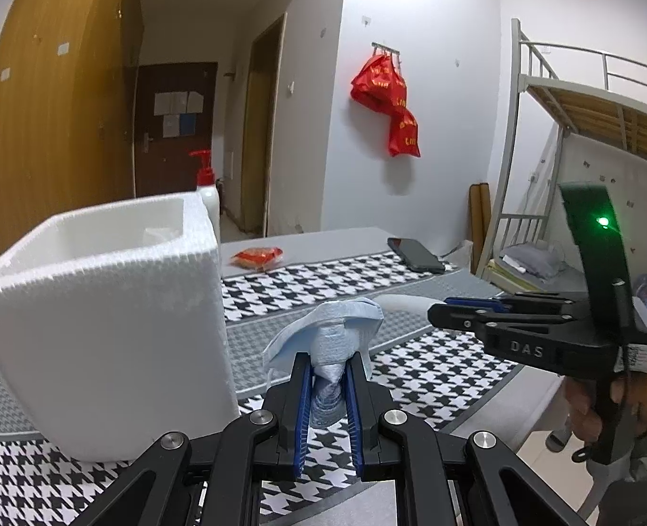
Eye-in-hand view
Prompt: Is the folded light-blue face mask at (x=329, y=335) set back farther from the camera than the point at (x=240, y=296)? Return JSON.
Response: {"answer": false}

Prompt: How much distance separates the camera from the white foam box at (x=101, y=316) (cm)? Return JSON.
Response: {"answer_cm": 11.4}

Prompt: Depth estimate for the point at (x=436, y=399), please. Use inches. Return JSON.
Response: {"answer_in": 9.9}

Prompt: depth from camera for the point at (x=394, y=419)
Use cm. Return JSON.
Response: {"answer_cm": 7.0}

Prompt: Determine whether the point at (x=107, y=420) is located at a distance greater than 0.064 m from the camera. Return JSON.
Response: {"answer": true}

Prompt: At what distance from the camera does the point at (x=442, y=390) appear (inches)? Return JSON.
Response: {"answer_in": 10.4}

